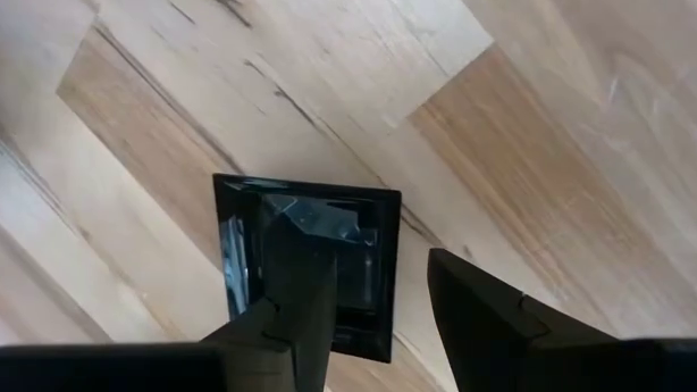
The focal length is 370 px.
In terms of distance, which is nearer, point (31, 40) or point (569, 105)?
point (569, 105)

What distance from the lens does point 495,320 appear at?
0.214 ft

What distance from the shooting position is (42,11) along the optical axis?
0.141 m

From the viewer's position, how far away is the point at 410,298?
13.5cm

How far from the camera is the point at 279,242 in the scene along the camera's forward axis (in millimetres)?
141

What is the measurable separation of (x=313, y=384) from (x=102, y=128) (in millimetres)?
138

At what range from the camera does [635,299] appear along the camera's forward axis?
11.2 cm

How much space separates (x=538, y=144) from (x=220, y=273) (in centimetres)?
13.1

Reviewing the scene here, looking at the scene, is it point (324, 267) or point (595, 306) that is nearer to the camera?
point (324, 267)

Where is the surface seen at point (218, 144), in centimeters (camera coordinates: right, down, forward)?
(-4.8, -1.9, 13.7)

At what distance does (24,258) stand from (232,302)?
0.126 metres

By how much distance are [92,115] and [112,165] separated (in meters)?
0.021

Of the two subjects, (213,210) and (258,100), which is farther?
(213,210)

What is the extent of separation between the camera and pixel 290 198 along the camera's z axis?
0.134m

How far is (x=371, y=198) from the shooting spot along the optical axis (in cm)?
12.5

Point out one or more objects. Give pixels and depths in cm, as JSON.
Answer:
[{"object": "square dish", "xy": [368, 216], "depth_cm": 12.7}]

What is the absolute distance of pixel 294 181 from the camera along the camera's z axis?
0.133 meters

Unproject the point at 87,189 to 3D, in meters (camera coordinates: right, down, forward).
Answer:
(-0.116, -0.003, 0.164)
